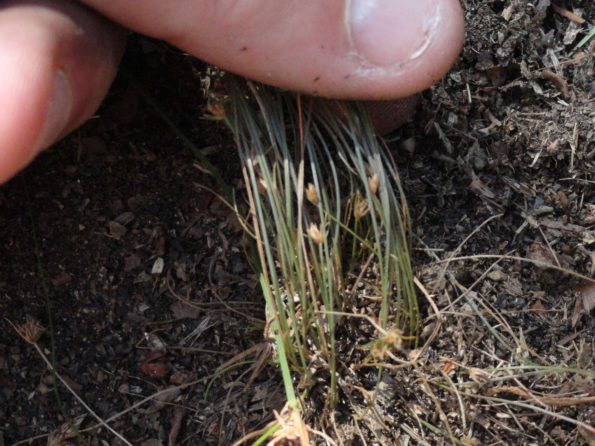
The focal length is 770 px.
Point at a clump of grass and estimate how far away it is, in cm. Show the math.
Position in the image: (321, 223)
Opposite edges: (290, 94), (333, 399)
Apparent size = sqrt((333 - 290)^2 + (399 - 94)^2) = 308 px
Real size ≈ 4.5 cm
Distance = focal length * real size / apparent size = 770 * 4.5 / 308 = 11.2 cm
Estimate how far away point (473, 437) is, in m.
0.116
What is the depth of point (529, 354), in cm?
11.6
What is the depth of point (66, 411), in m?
0.123
